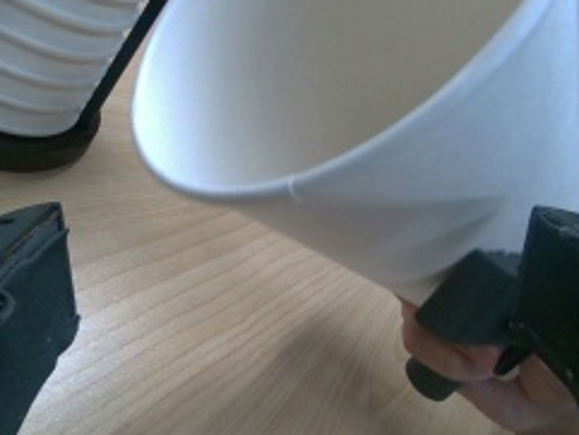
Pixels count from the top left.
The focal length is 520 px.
Operator: Can you tell how far the surface at <10, 279> is from the camera?
Robot: 7.6 centimetres
Operator: Give me the range from the camera to the surface at <87, 164>.
Robot: 25.3 centimetres
Operator: Along the viewing direction, how far away is the surface at <563, 150>?
Robot: 10.4 centimetres
Operator: Please compute the straight-line distance between the surface at <87, 164> and the surface at <10, 279>.
Robot: 19.0 centimetres
Operator: I'm trying to figure out if the surface at <282, 207> or the surface at <472, 253> is closer to the camera. Which?
Robot: the surface at <282, 207>
Operator: Work out how far the surface at <73, 85> is from the camera's viewpoint.
Robot: 21.5 centimetres
